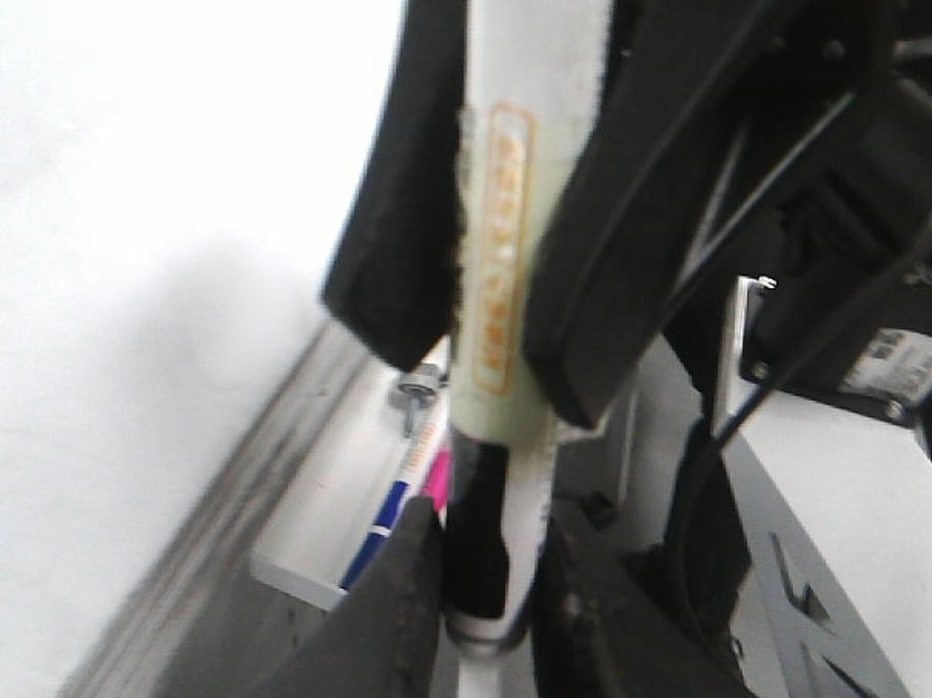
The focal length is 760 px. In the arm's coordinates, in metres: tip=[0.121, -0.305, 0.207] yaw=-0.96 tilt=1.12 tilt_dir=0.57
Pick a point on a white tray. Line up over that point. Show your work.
White tray: pixel (310, 557)
Where the gripper would land: (491, 555)
Gap right in the picture ≈ -0.061 m
Gap up in the picture ≈ 0.128 m
Picture right, in the arm's axes = (cos(yaw), sin(yaw)) = (cos(-0.96), sin(-0.96)) = (0.574, -0.819)
Picture up, in the arm's axes = (-sin(yaw), cos(yaw)) = (0.819, 0.574)
Move = gap right · picture right + gap up · picture up = -0.061 · (0.574, -0.819) + 0.128 · (0.819, 0.574) = (0.070, 0.123) m
Goal = tip + move = (0.121, -0.305) + (0.070, 0.123) = (0.191, -0.182) m
Distance to move = √(0.070² + 0.123²) = 0.142 m
Lined up already (within 0.02 m)? 0.142 ≥ 0.02, so no
